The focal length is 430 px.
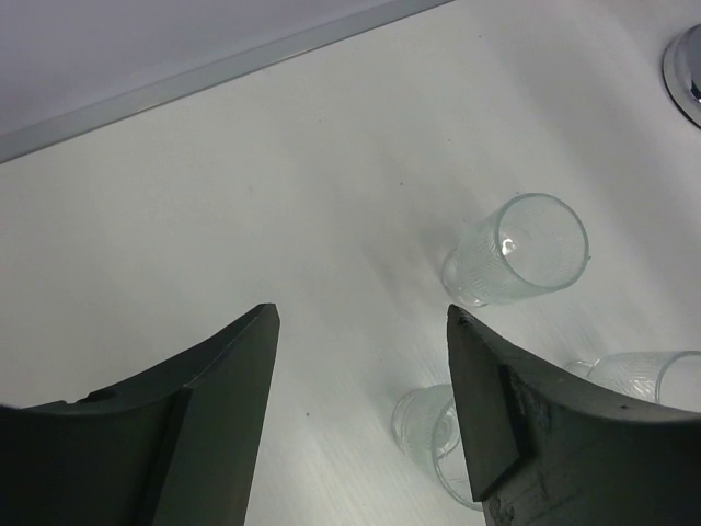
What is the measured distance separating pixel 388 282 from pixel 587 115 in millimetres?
291

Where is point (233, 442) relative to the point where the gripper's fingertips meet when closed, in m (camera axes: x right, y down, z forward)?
(-0.030, 0.024, -0.047)

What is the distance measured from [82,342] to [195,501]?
0.300 meters

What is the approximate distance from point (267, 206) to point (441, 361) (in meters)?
0.200

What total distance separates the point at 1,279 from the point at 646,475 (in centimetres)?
41.1

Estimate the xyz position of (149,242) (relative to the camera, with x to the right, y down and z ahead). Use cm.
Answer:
(-16.9, -1.7, 34.8)

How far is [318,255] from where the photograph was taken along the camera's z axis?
0.368 m

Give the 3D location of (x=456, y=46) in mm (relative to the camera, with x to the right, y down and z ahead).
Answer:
(105, -229, 447)

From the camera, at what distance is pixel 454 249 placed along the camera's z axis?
0.389m

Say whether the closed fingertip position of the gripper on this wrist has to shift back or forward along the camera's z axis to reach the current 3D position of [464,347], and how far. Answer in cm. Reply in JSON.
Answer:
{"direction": "back", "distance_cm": 2.8}

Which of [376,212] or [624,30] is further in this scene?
[624,30]

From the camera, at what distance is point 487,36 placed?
457 millimetres

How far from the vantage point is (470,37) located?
1.486 feet

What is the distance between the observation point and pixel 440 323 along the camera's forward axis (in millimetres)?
371

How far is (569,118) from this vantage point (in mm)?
447

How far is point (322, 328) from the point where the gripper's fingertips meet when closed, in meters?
0.209

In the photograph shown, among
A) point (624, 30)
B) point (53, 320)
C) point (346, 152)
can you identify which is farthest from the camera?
point (624, 30)

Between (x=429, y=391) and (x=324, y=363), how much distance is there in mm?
89

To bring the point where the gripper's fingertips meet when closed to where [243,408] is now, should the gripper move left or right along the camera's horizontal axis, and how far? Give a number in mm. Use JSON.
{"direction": "left", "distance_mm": 30}

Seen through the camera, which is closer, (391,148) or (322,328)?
(322,328)

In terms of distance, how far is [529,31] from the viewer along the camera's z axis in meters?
0.468

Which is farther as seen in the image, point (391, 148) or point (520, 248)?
point (391, 148)

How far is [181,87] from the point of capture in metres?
0.392

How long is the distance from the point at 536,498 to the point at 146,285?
1.094 feet

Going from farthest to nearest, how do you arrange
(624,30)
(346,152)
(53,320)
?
1. (624,30)
2. (346,152)
3. (53,320)

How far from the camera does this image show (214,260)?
1.158 ft

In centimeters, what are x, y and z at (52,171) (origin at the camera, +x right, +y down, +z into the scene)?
(-25.2, -7.6, 35.0)
